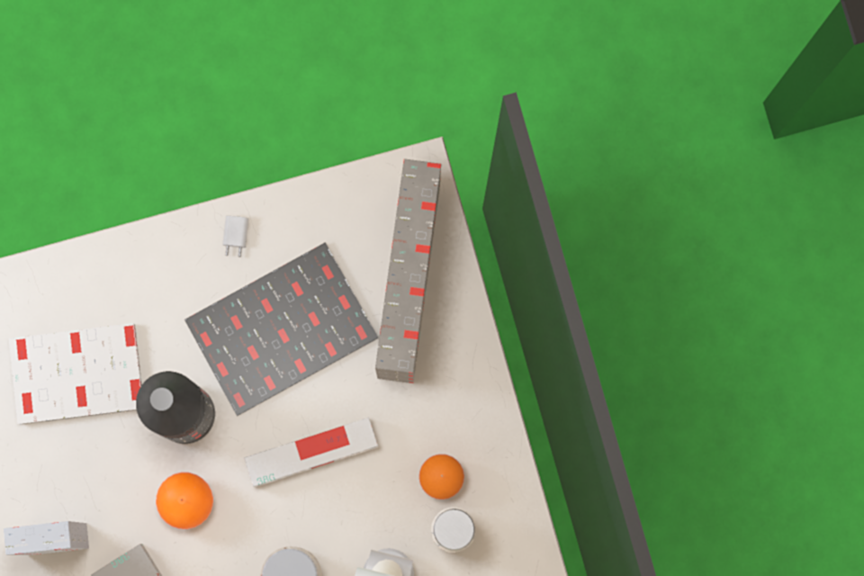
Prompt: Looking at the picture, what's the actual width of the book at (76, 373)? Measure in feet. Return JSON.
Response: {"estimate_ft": 0.4}

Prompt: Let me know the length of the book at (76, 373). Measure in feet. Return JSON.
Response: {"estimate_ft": 0.6}

